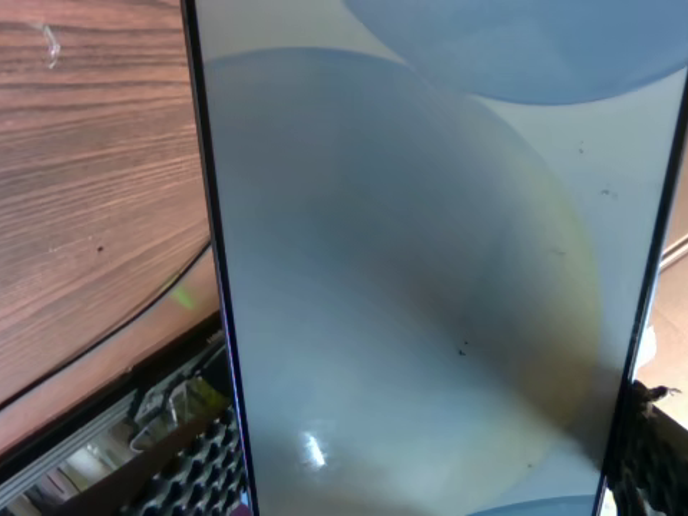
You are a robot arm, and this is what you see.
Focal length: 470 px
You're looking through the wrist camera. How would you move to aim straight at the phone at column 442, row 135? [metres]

Right: 0.006 metres, up: 0.058 metres

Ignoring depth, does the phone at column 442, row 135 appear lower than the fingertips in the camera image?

No

